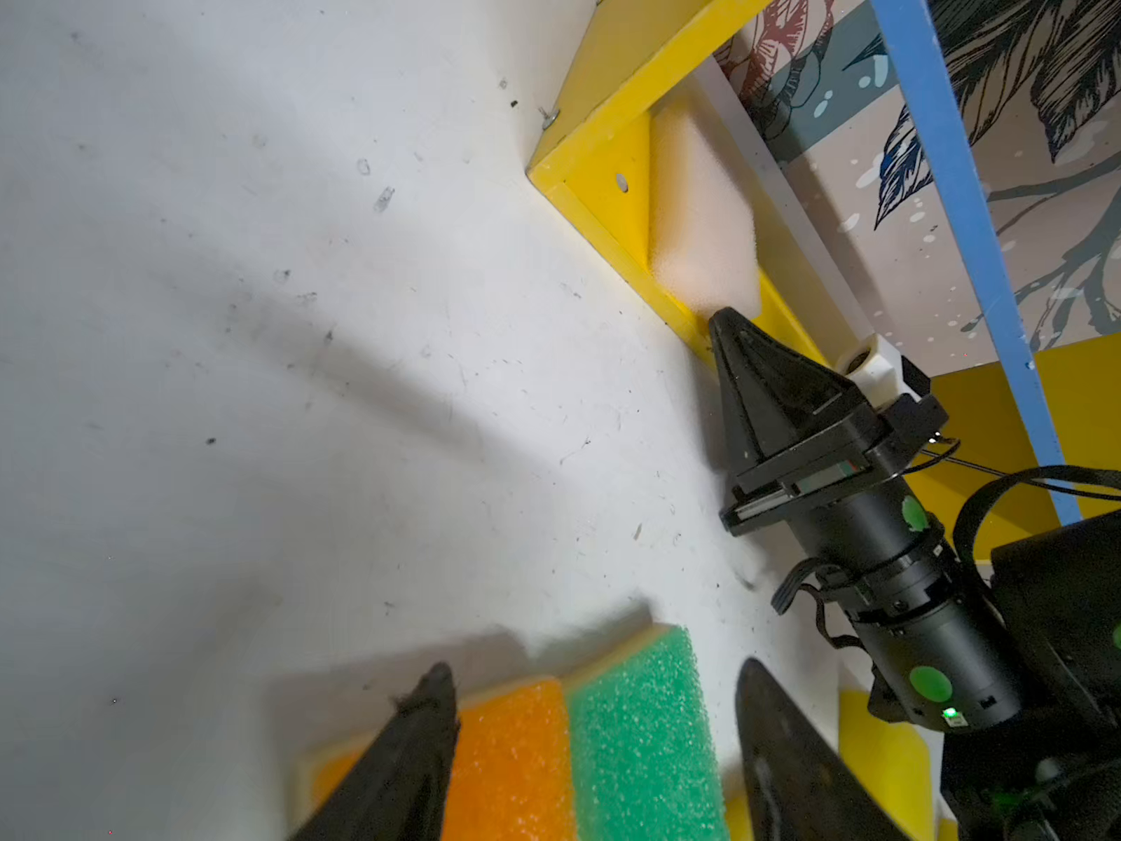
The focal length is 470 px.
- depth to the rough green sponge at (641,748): 6.5 in.
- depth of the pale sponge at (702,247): 9.6 in.
